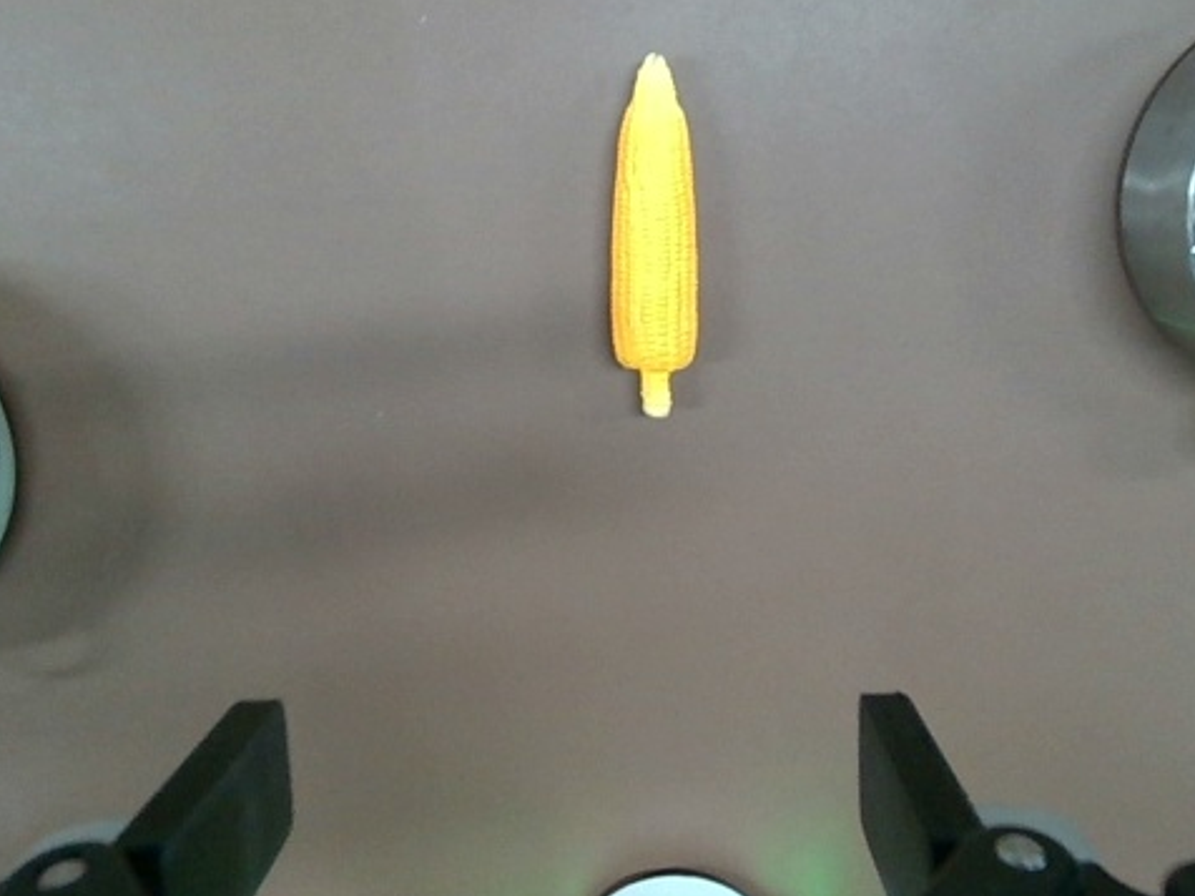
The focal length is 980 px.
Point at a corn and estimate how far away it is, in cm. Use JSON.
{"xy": [653, 194], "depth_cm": 53.7}
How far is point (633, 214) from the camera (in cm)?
54.1
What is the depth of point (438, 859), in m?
0.680
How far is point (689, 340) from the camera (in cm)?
56.1
